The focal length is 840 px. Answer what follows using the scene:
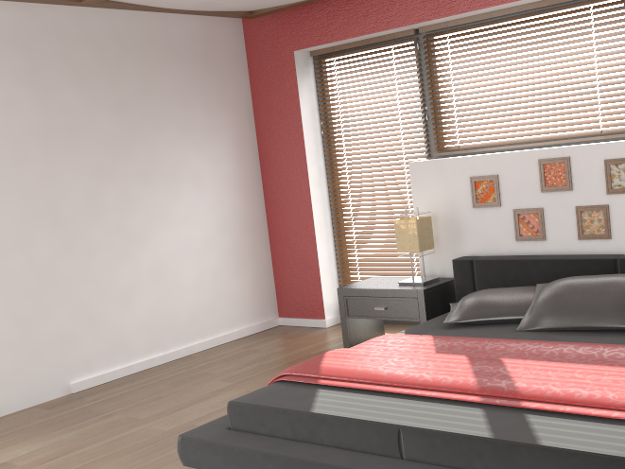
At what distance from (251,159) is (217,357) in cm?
163

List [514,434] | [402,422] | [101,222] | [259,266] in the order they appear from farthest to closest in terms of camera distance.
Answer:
[259,266] → [101,222] → [402,422] → [514,434]

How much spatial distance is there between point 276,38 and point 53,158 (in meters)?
1.96

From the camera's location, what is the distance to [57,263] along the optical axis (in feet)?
17.5

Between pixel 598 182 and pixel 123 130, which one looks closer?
pixel 598 182

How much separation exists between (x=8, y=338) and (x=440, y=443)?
10.3ft

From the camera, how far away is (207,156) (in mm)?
6270

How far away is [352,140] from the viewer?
246 inches

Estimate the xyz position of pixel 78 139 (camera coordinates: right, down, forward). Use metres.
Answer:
(-1.49, -0.61, 5.47)

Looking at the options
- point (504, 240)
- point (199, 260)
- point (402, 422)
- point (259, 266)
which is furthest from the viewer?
point (259, 266)

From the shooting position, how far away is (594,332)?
400 cm

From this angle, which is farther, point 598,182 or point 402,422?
point 598,182

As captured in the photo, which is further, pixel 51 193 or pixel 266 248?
pixel 266 248

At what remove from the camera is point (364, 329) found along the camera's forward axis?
5.72 meters

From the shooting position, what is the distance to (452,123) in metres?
5.64

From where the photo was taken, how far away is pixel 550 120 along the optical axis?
518 cm

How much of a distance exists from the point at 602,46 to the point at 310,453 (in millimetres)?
3116

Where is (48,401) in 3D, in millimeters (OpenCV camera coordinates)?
(-1621, 1028, 5259)

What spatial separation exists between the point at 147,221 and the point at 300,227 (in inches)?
47.7

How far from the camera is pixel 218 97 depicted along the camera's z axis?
6.37 metres

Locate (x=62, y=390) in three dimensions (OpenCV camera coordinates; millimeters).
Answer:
(-1559, 974, 5341)

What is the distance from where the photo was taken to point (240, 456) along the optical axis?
338cm

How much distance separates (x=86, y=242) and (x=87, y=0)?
1.51 m
